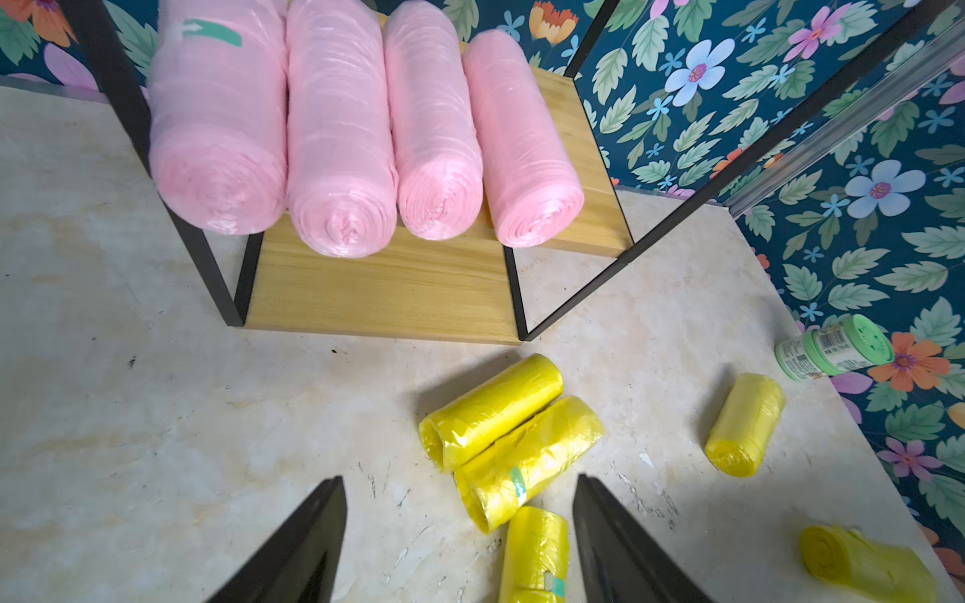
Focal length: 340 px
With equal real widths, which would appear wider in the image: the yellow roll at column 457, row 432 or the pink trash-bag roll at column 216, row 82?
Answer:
The pink trash-bag roll
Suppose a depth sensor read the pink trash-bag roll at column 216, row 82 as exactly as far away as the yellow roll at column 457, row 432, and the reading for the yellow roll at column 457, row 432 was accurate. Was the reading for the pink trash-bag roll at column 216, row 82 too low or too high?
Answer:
Too high
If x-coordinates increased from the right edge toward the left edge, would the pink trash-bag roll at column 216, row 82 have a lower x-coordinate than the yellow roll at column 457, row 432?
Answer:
No
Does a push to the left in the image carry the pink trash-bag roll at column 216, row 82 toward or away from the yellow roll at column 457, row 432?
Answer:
Away from
